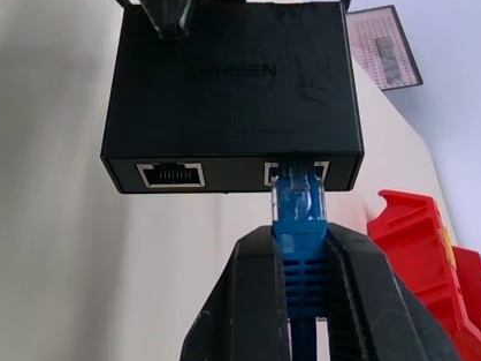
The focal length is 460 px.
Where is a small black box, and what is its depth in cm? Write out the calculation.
Position in the image: (241, 97)
Edges: (110, 99), (354, 96)
Apparent span = √((354 − 110)² + (99 − 96)²) = 244 px
Physical span ≈ 6.2 cm
Depth = focal length × physical span / apparent span = 460 × 6.2 / 244 = 11.7 cm
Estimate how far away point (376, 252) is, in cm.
8.4
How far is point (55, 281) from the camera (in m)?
0.183
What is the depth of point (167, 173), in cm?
11.3
